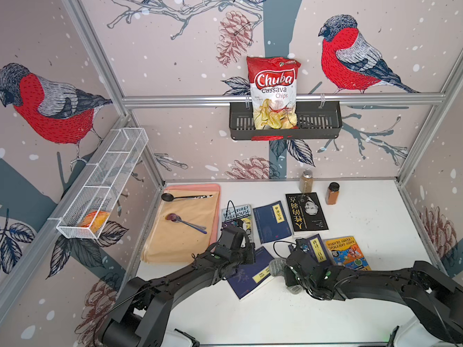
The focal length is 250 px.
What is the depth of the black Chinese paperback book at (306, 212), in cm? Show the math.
Real size ≈ 14.5 cm
Opposite edges: (290, 216), (322, 209)
Size in the image = √((322 - 290)² + (216 - 209)²) = 33 px
Distance from the camera = focal length × real size / size in the image = 250 × 14.5 / 33 = 109.8 cm
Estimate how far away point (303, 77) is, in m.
0.916
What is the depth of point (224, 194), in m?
1.188
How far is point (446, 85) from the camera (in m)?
0.915
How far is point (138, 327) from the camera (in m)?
0.432
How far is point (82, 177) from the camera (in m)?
0.743
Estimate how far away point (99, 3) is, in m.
0.734
